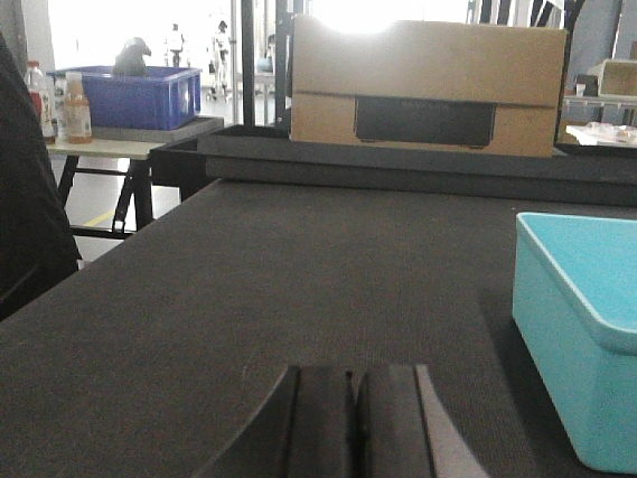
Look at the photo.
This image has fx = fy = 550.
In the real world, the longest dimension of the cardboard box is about 46 centimeters.
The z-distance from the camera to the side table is 134 centimeters.
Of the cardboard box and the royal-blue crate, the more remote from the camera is the royal-blue crate.
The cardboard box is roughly 21 centimeters across.
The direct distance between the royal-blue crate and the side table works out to 16 centimeters.
